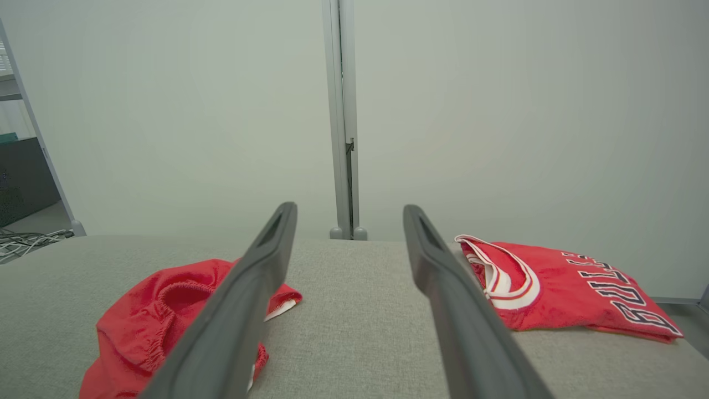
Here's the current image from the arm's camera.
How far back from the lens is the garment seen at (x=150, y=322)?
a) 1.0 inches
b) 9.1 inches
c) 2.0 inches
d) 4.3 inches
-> b) 9.1 inches
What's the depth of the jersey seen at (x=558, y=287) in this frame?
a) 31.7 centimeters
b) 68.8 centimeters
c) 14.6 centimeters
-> a) 31.7 centimeters
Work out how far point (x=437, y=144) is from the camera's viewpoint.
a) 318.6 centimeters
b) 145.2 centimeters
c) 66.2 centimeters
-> c) 66.2 centimeters
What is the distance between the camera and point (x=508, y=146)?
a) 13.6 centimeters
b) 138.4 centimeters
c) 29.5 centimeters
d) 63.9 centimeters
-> d) 63.9 centimeters
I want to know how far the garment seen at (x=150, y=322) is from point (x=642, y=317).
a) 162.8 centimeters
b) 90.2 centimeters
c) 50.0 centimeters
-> c) 50.0 centimeters
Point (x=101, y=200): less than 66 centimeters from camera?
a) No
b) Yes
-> a) No
